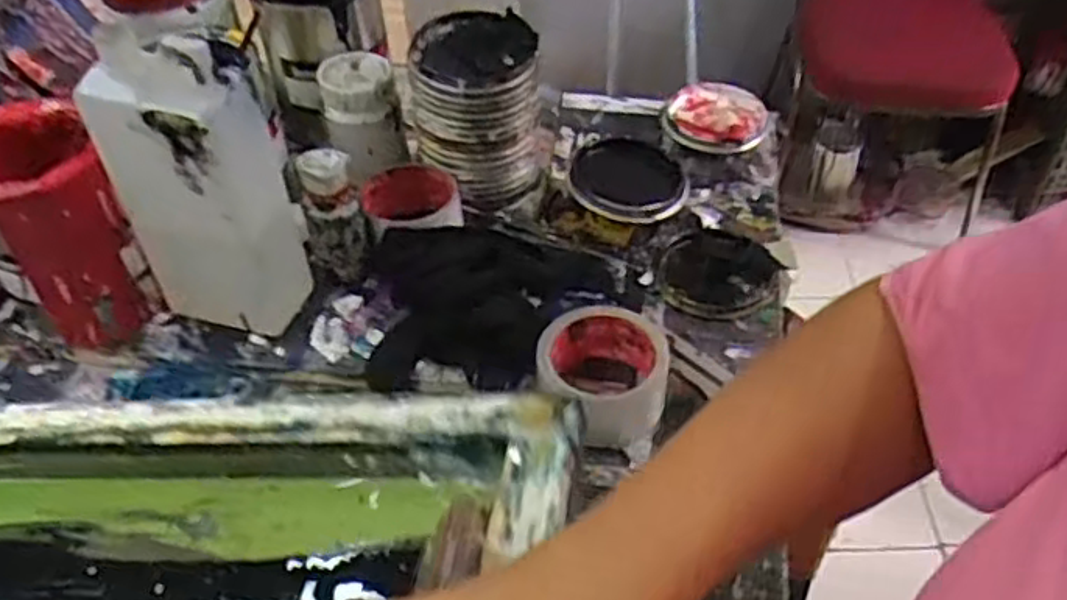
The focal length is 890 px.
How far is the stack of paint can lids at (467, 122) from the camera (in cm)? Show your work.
Edges: (472, 10), (481, 210)
Real size ~ 16.8 cm
Size in the image = sqrt((481 - 472)**2 + (210 - 10)**2) = 200 px
Distance from the camera = focal length * real size / size in the image = 890 * 16.8 / 200 = 74.8 cm
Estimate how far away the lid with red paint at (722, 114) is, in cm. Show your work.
Edges: (663, 118), (769, 118)
Real size ~ 10.4 cm
Size in the image = 769 - 663 = 106 px
Distance from the camera = focal length * real size / size in the image = 890 * 10.4 / 106 = 87.3 cm
